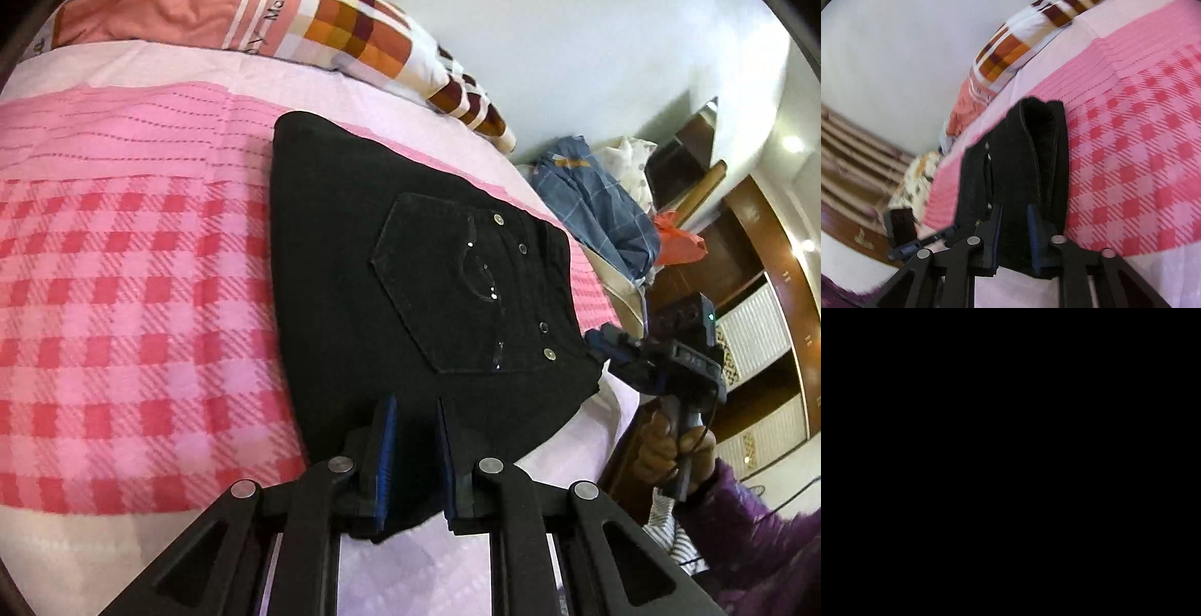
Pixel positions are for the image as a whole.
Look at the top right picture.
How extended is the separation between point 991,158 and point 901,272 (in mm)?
154

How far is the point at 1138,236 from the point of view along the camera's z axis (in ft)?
0.217

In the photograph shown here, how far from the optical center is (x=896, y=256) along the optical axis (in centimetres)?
18.8

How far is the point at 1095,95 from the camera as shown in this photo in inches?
5.75

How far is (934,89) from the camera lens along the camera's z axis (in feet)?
2.359

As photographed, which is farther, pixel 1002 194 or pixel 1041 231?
pixel 1002 194

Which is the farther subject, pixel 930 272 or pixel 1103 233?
pixel 1103 233

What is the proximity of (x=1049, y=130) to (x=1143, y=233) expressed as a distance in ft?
0.401

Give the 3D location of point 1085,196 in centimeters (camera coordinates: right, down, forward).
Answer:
(5.5, 3.1, 11.2)

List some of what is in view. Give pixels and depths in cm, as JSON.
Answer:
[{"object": "pants", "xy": [1025, 166], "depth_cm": 14.3}]

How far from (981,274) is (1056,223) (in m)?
0.071

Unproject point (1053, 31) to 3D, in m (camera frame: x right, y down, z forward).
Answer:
(0.108, -0.323, 0.339)

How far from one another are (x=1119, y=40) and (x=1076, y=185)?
0.191 meters

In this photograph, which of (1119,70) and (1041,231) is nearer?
(1041,231)

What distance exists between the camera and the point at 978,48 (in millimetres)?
539

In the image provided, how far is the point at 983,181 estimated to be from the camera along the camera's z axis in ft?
0.665

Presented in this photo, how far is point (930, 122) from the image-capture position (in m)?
0.915

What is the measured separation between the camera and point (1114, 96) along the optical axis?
0.123 metres
